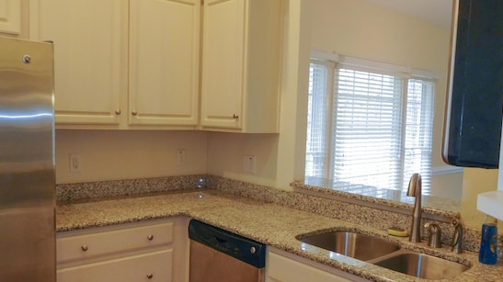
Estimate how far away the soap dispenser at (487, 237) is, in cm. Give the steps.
Opposite edges: (488, 216), (488, 264)
Actual size ≈ 18.3 cm
Apparent size = 264 − 216 = 48 px
Focal length ≈ 430 px
Depth = focal length × actual size ÷ apparent size = 430 × 18.3 ÷ 48 = 163.9 cm
